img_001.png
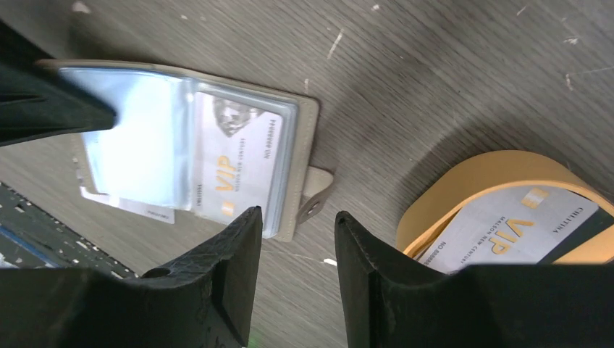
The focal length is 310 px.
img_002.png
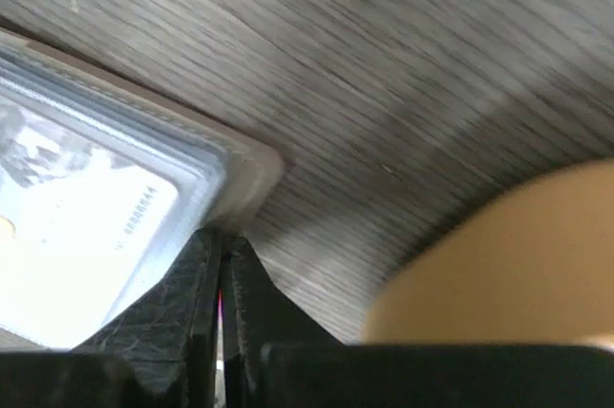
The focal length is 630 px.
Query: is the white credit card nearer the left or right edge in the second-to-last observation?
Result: Right.
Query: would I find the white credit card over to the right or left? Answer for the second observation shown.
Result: Left.
